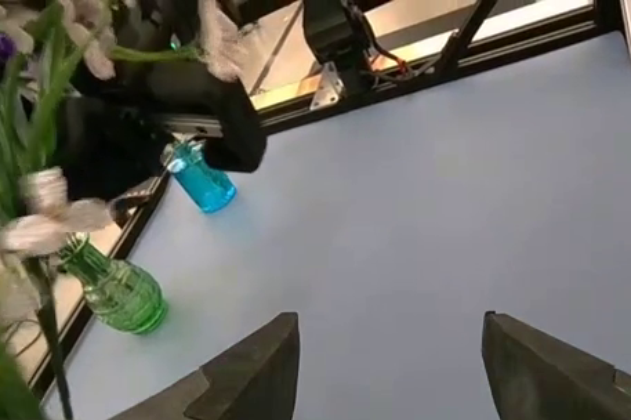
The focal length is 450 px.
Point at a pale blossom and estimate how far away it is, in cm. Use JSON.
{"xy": [36, 234], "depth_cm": 19.6}
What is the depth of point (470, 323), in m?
0.385
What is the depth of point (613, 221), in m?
0.400
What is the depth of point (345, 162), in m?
0.627
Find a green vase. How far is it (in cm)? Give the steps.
Pixel: (122, 290)
Edges: (63, 262), (163, 318)
Span in the image = √((163 - 63)² + (318 - 262)²) = 115 px
Actual span ≈ 12.6 cm
Distance from the camera = focal length × actual span / span in the image = 450 × 12.6 / 115 = 49.3 cm
